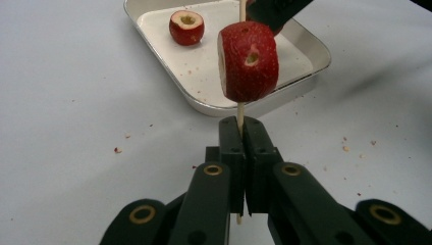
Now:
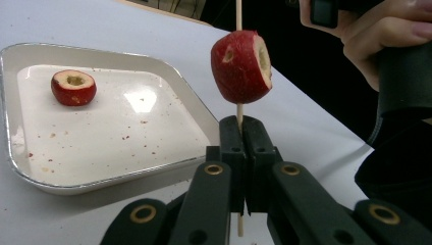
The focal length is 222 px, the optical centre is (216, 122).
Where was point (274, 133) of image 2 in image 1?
[365, 42]
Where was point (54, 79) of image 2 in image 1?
[172, 21]
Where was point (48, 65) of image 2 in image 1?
[151, 11]
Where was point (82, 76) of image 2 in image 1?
[190, 14]
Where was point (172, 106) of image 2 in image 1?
hidden
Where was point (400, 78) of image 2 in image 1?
out of view
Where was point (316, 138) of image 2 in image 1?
[412, 40]
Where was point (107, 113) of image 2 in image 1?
hidden
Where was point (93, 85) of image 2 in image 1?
[202, 22]
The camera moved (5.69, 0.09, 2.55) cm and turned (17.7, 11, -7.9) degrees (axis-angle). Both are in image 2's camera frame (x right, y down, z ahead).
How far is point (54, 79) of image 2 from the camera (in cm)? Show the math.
Match in image 1: (172, 21)
Lens distortion: small
Without the rotation = (172, 21) rotated by (-17.7, -11, 7.9) degrees = (141, 85)
Parallax in x = 141 - 54 = 87 px
Pixels from centre = 141 - 216 = -75 px
Depth = (focal length · move right - pixels from centre · move ahead) / parallax = (222 · 5.69 - (-75) · 2.55) / 87 = (1263.18 - (-191.25)) / 87 = 1454.43 / 87 = 16.7 cm
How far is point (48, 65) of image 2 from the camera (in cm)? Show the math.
Match in image 1: (151, 11)
Lens distortion: small
Without the rotation = (151, 11) rotated by (-17.7, -11, 7.9) degrees = (122, 73)
Parallax in x = 122 - 48 = 74 px
Pixels from centre = 122 - 216 = -94 px
Depth = (focal length · move right - pixels from centre · move ahead) / parallax = (222 · 5.69 - (-94) · 2.55) / 74 = (1263.18 - (-239.7)) / 74 = 1502.88 / 74 = 20.3 cm
